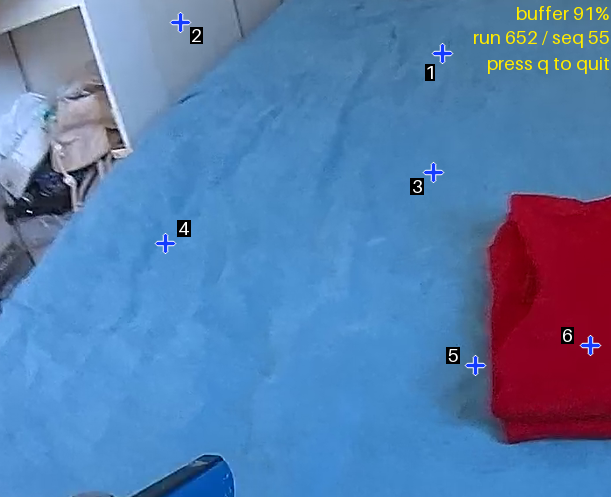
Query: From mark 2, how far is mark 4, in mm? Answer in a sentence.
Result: That's roughly 863 millimetres.
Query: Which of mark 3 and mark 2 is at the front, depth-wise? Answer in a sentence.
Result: That would be mark 3.
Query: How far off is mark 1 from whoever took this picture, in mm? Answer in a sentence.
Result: Mark 1 sits about 1018 millimetres away.
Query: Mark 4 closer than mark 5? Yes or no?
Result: No.
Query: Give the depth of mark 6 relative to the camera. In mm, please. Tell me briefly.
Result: 444 millimetres, roughly.
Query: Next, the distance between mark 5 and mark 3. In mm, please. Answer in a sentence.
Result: I'd say 296 millimetres.
